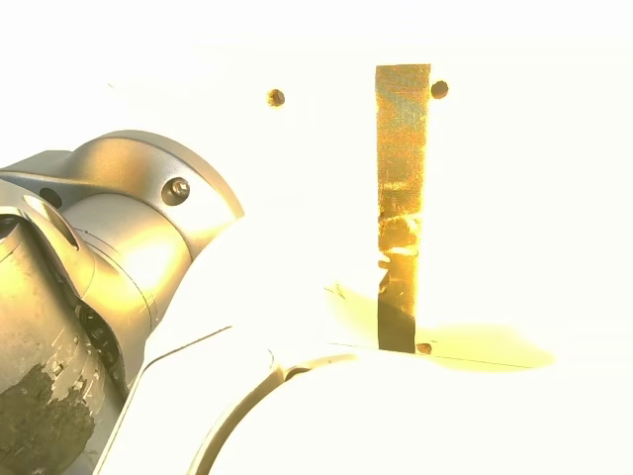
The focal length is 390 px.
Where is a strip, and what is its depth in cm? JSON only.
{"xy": [401, 207], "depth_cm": 17.3}
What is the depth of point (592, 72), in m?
0.13
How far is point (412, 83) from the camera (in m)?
0.14
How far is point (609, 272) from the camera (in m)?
0.17
